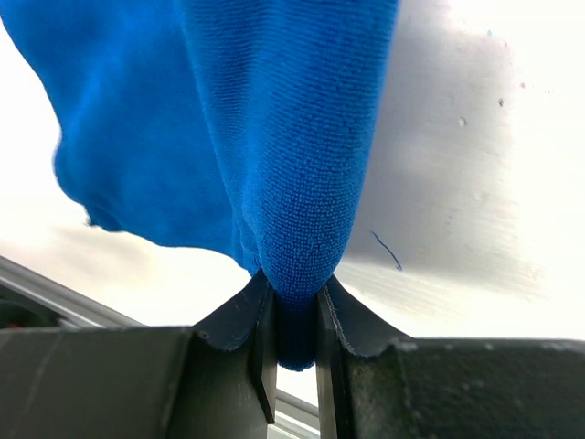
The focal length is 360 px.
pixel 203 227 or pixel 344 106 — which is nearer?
pixel 344 106

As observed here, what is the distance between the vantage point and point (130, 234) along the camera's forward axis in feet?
0.829

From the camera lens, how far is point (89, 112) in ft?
0.628

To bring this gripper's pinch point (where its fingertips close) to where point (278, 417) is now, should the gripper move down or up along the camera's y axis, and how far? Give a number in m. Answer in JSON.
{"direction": "down", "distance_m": 0.124}

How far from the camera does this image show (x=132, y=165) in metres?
0.201

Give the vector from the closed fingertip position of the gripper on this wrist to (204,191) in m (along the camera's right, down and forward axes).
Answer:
(-0.047, -0.035, 0.034)

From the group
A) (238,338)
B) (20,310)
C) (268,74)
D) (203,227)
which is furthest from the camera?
(20,310)

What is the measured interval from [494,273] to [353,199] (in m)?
0.096

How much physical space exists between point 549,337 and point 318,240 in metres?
0.068

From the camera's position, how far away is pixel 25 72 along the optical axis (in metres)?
0.229

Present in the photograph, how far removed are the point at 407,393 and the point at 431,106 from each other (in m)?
0.131

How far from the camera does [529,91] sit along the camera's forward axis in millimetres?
125

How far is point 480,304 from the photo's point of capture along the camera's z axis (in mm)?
165

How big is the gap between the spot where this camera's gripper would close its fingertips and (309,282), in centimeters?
4.5

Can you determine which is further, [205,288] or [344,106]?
[205,288]

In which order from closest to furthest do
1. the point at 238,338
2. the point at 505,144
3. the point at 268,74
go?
the point at 238,338 → the point at 268,74 → the point at 505,144

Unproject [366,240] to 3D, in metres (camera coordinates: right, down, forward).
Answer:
(0.033, 0.008, 0.177)

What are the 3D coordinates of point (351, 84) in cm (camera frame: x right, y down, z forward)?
(1.2, -3.2, 8.2)

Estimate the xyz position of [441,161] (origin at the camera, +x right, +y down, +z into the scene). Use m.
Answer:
(0.058, -0.026, 0.147)

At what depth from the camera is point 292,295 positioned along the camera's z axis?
10.7cm

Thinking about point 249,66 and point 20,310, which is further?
point 20,310

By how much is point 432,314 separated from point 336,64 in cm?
13.9

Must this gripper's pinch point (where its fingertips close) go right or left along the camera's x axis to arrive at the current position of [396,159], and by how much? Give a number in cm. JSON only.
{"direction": "right", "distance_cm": 4.3}

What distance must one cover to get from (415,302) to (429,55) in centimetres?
11.2

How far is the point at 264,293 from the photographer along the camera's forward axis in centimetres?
10.4

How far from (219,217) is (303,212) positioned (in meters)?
0.103

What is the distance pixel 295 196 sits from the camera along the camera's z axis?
0.306 ft
